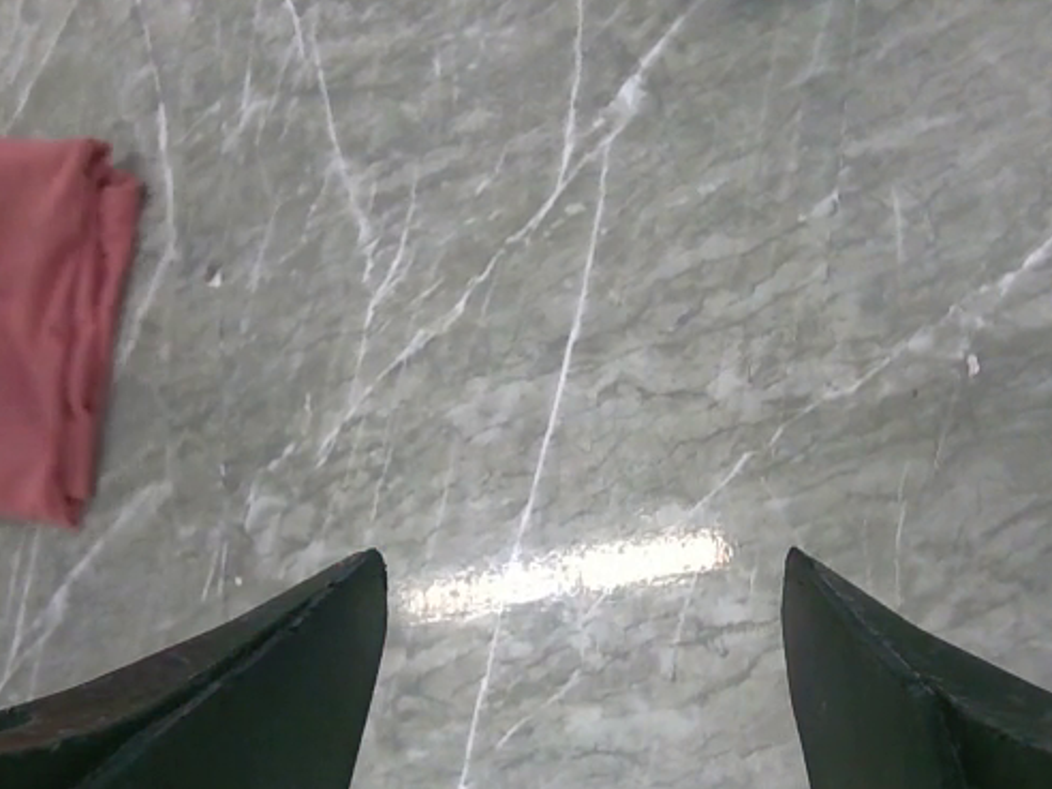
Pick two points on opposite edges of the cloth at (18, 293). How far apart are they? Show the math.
Real size ≈ 21.7 cm
Edges: (10, 516), (25, 142)
Size in the image = √((25 − 10)² + (516 − 142)²) = 374 px
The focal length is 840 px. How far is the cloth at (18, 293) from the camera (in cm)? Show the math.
Depth = focal length × real size ÷ size in the image = 840 × 21.7 ÷ 374 = 48.7 cm
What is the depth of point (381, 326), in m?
0.387
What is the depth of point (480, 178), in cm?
38.3
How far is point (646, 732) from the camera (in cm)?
31.0
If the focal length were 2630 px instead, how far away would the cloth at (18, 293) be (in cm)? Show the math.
Depth = focal length × real size ÷ size in the image = 2630 × 21.7 ÷ 374 = 152.6 cm
